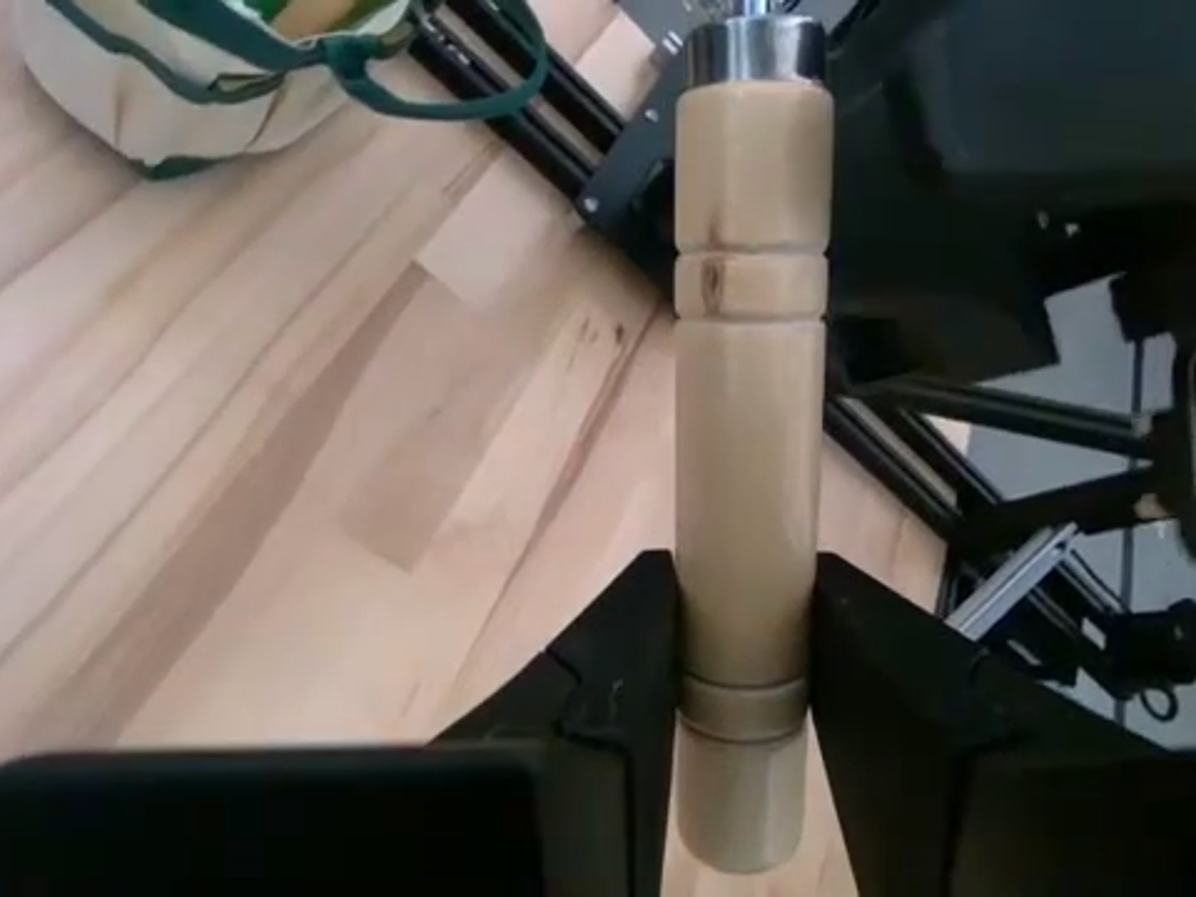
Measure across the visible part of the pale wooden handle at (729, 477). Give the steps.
Real size ≈ 1.6 cm
Edge pixels: (678, 477), (816, 477)
Apparent size = 816 - 678 = 138 px
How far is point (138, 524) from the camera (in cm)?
34.0
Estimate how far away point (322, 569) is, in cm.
38.0
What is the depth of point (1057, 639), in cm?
73.3
